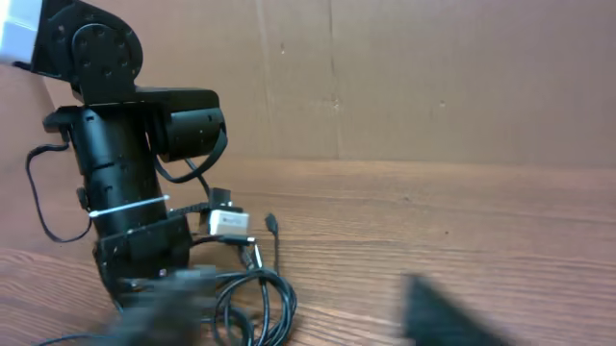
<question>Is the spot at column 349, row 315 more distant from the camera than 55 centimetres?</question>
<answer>No.</answer>
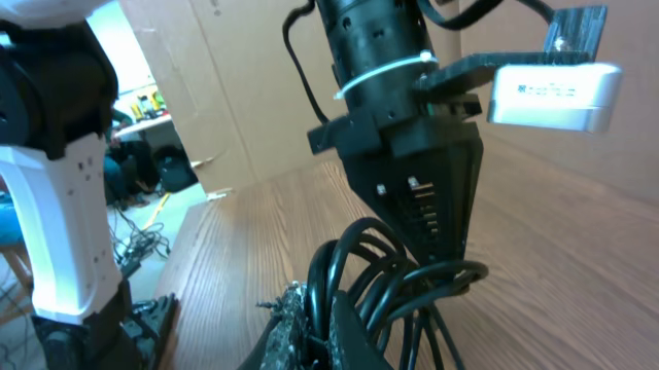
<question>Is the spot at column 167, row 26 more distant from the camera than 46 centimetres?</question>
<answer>Yes.</answer>
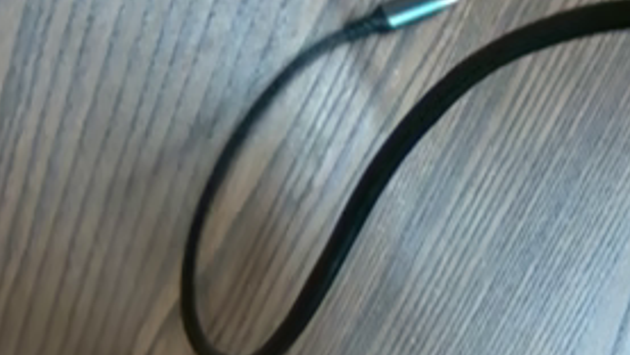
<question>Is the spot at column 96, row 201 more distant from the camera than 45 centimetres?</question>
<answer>No.</answer>
